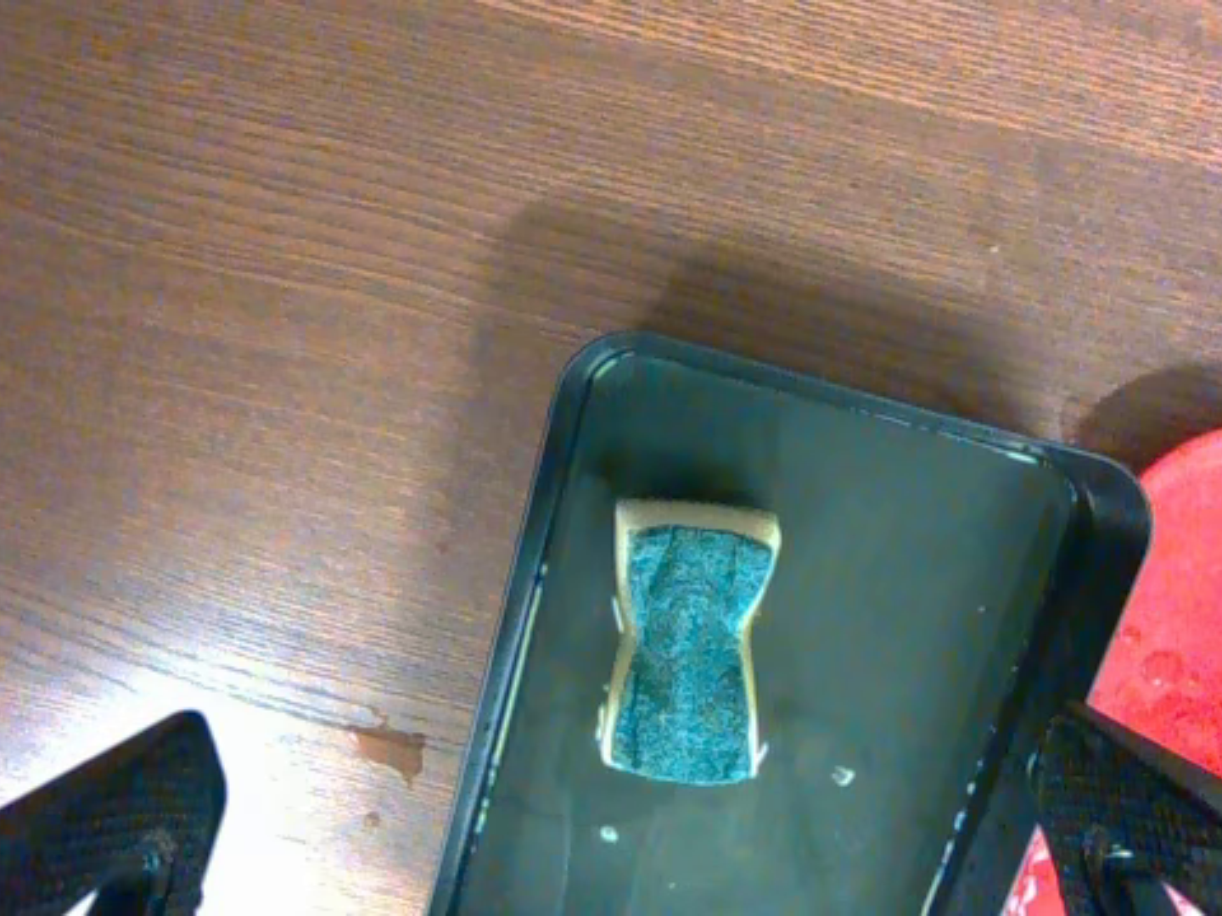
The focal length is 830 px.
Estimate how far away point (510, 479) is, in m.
0.300
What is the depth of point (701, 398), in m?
0.287
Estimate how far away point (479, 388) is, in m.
0.296
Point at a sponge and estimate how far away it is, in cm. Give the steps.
Pixel: (688, 639)
Edges: (679, 782), (699, 502)
Span in pixels = √((699 - 679)² + (782 - 502)²) = 281 px
Physical span ≈ 9.6 cm
Depth = focal length × physical span / span in pixels = 830 × 9.6 / 281 = 28.4 cm
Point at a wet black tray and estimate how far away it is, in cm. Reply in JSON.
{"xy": [938, 586], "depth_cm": 29.4}
